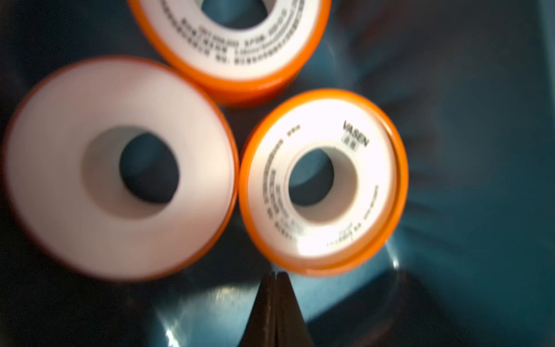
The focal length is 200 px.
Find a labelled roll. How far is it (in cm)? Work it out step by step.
Location: (120, 237)
Edges: (120, 57), (120, 280)
Apparent span = 280 - 57 = 223 px
Physical span ~ 6.9 cm
Distance from the camera = focal length * physical span / apparent span = 200 * 6.9 / 223 = 6.2 cm
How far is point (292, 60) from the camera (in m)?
0.072
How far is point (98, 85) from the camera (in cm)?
6.1
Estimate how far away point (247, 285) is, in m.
0.104
